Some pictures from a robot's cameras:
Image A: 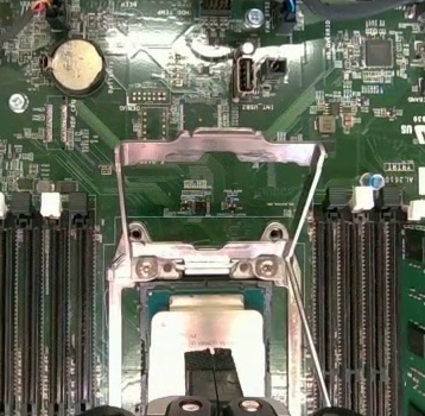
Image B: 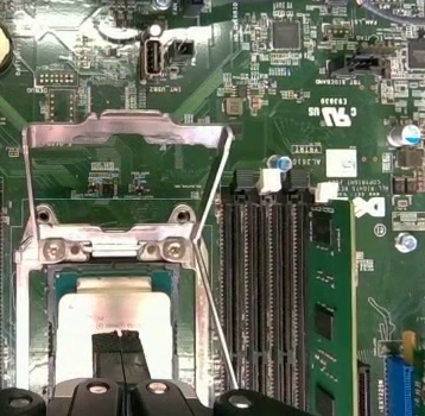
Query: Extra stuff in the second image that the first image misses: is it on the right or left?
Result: Right
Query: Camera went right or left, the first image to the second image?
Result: Right
